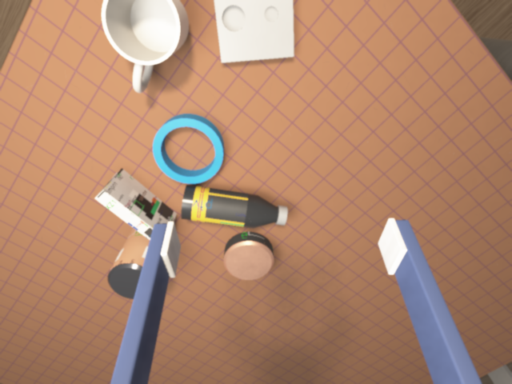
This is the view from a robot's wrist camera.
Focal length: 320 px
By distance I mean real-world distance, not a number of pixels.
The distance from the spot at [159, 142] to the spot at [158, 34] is 13.4 cm.
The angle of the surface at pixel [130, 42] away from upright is 3°.
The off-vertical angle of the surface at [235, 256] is 90°.
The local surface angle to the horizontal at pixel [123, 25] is 87°.
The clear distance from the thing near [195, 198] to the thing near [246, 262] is 2.8 cm.
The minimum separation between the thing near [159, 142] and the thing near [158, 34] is 5.0 cm.
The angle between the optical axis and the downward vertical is 29°.
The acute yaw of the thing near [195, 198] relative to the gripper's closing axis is 11°.
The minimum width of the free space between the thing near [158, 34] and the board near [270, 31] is 3.4 cm.
